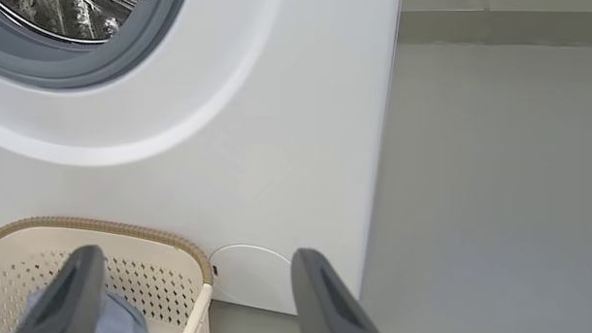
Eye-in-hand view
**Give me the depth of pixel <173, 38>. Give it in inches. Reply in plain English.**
It's 14 inches away.

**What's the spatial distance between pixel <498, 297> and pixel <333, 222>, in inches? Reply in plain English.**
10 inches or so.

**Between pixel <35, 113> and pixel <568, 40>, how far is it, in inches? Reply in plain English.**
Roughly 37 inches.

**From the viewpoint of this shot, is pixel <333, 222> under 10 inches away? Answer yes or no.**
no

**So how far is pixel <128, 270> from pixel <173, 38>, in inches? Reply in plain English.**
The distance is about 11 inches.

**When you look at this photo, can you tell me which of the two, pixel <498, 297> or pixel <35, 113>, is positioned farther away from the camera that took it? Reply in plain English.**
Pixel <498, 297>, I'd say.

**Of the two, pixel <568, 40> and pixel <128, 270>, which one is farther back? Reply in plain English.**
Pixel <568, 40> sits farther back.

